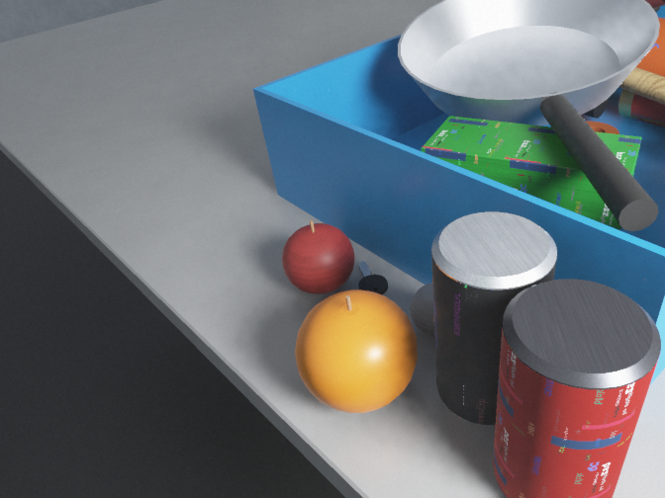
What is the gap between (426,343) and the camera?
39.5 centimetres

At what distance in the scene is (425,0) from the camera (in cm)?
120.7

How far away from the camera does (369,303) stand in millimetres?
333

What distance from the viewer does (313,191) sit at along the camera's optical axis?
1.729 feet

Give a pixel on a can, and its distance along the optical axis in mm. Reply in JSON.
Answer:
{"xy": [478, 300], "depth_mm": 268}

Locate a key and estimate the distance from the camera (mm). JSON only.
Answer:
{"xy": [371, 281], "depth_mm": 454}

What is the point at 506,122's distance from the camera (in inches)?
18.51

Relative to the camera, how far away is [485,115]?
0.469 metres

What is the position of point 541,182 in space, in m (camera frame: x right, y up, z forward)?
(0.157, 0.050, 0.394)

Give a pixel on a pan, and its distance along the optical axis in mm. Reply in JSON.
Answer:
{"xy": [537, 65], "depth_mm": 532}

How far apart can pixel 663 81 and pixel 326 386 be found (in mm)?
486

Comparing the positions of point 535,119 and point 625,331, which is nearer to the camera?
point 625,331

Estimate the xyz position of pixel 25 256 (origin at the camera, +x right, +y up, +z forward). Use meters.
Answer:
(-0.962, -0.024, 1.778)

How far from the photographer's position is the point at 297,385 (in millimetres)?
381

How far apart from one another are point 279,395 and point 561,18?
0.494 meters

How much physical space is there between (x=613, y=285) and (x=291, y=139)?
32.0 cm

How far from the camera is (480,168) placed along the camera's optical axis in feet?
1.361

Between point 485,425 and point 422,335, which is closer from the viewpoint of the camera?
point 485,425

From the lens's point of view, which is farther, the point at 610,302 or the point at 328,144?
the point at 328,144

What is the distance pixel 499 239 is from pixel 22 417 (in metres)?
1.287
